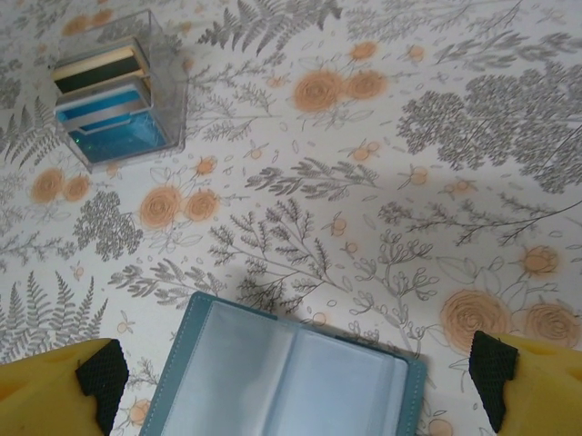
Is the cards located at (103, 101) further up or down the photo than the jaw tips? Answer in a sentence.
In the photo, the cards located at (103, 101) appears further up.

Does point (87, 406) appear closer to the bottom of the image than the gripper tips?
Yes.

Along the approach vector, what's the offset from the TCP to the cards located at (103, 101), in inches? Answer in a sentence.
Looking down the gripper's axis, the fingertips are behind the cards located at (103, 101) by 10 inches.

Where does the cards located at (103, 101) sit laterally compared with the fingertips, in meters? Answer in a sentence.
I need to move sideways to line up with the cards located at (103, 101), and the move is 0.16 meters to the left.

